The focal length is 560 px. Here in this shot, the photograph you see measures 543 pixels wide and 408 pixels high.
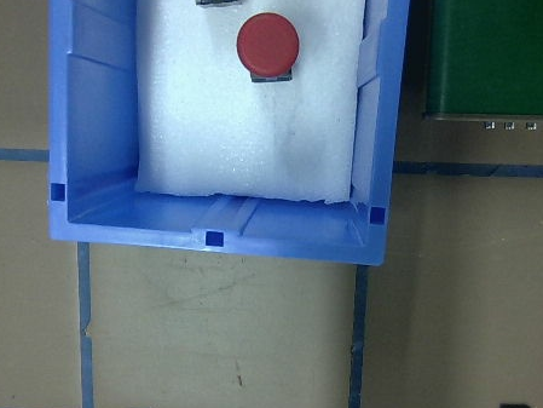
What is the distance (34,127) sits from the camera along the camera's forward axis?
1.544 ft

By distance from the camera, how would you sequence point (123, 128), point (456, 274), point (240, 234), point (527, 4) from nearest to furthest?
point (240, 234)
point (527, 4)
point (123, 128)
point (456, 274)

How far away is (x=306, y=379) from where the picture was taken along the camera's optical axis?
490 mm

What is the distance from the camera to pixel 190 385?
497mm

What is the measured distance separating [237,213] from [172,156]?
81 mm

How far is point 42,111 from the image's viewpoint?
1.537 ft

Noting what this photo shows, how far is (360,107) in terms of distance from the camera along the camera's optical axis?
0.408 metres

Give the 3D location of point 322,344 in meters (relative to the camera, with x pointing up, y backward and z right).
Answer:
(-0.122, -0.485, 0.044)

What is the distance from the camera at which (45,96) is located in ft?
1.530

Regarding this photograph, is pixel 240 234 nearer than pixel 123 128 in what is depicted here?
Yes

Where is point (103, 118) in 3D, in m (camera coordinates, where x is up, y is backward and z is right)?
(0.058, -0.381, -0.113)

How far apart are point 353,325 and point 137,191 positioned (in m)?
0.214

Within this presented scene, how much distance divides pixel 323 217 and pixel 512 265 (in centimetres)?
17.9

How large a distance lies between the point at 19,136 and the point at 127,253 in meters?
0.132

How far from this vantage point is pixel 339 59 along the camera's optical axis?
1.374ft

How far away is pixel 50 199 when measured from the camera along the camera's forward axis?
0.337 meters

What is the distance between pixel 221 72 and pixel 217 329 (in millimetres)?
219

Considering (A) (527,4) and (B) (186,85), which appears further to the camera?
(B) (186,85)

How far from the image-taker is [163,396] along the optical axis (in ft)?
1.640

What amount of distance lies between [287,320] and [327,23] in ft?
0.801

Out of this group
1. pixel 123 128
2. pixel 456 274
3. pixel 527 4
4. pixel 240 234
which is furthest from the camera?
pixel 456 274

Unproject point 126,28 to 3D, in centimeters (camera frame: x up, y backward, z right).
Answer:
(12.5, -40.6, -10.4)

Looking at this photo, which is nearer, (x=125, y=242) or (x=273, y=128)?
(x=125, y=242)
